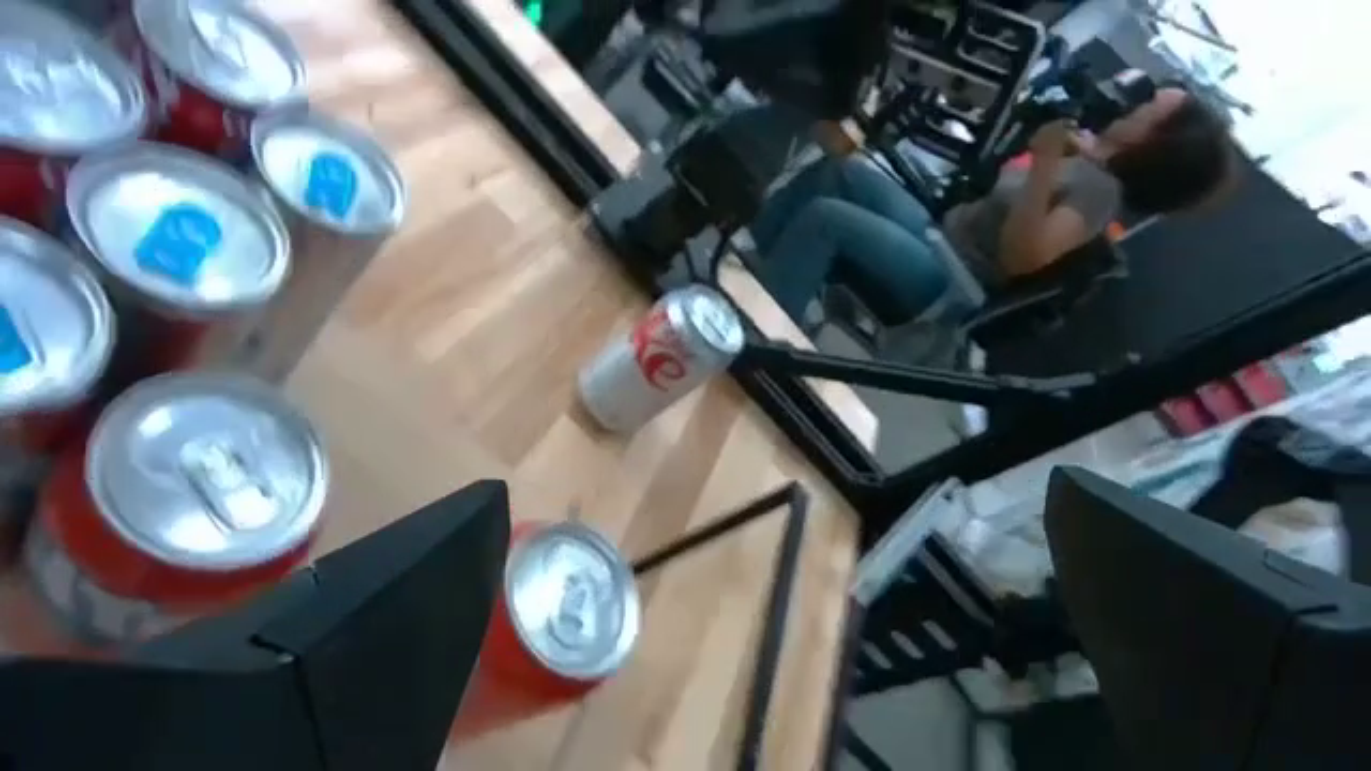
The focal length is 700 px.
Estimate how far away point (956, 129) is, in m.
0.29
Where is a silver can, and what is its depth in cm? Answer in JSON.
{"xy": [682, 343], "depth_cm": 47.1}
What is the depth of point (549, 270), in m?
0.59
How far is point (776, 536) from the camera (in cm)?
62.2
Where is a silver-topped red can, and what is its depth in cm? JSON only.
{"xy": [174, 527], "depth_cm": 16.8}
